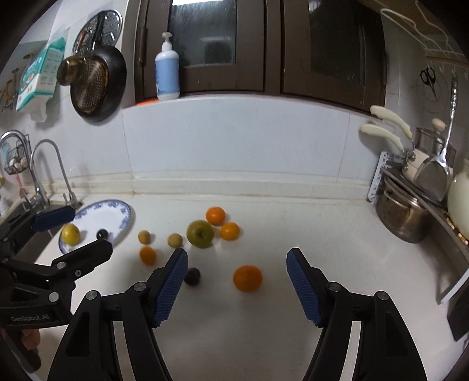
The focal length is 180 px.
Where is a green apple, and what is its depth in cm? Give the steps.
Position in the image: (200, 233)
Edges: (200, 219), (200, 248)
Span in pixels = 248 - 219 = 29 px
Actual span ≈ 4.9 cm
Depth = focal length * actual span / span in pixels = 180 * 4.9 / 29 = 30.4 cm
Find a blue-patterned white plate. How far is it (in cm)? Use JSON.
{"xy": [108, 215], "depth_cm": 37.4}
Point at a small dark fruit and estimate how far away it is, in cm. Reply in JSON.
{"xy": [102, 233], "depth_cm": 29.3}
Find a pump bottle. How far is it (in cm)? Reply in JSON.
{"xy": [167, 70], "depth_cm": 31.6}
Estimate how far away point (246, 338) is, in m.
0.180
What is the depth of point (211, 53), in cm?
34.7
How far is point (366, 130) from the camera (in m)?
0.338
